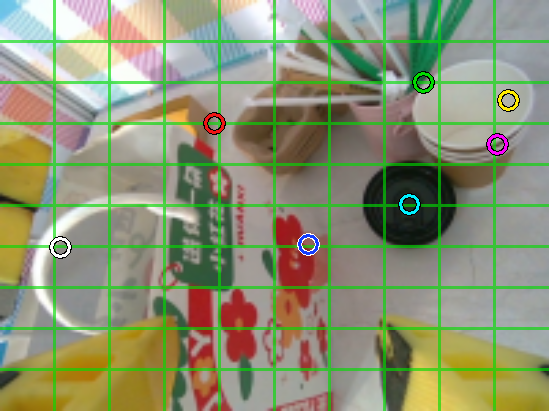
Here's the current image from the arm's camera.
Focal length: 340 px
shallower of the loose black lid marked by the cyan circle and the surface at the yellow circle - the surface at the yellow circle
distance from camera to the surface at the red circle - 62.4 centimeters
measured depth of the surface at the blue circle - 36.3 centimeters
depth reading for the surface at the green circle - 31.4 centimeters
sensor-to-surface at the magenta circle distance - 26.5 centimeters
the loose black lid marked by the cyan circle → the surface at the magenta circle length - 11.3 centimeters
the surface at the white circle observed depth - 25.2 centimeters
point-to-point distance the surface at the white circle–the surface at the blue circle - 22.8 centimeters
